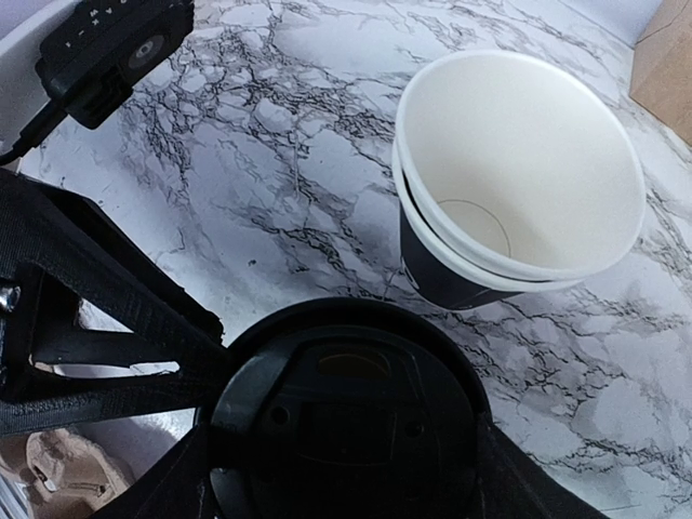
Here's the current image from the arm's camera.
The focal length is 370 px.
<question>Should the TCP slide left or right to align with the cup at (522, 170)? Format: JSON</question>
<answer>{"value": "right"}</answer>
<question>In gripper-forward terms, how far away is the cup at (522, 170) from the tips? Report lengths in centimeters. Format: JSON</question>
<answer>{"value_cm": 10}</answer>
